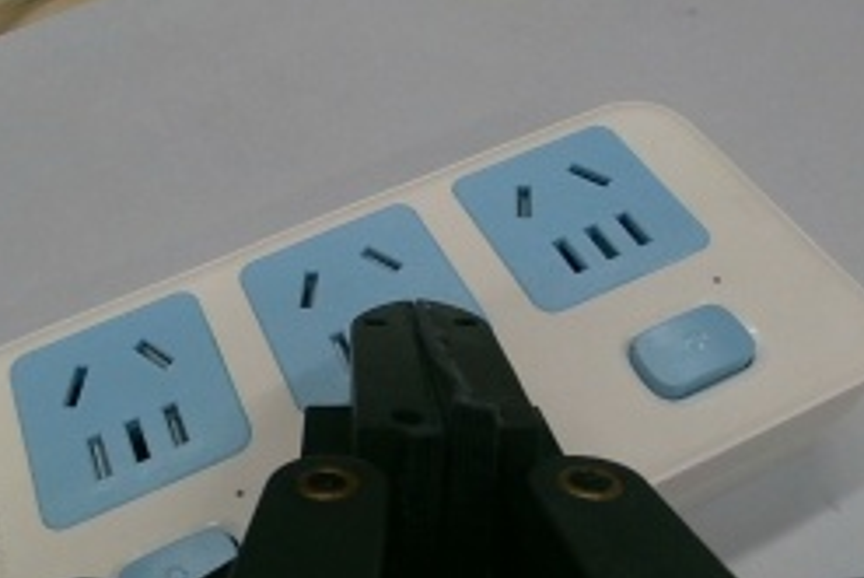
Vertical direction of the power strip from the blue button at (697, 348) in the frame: down
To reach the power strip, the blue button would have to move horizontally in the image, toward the left.
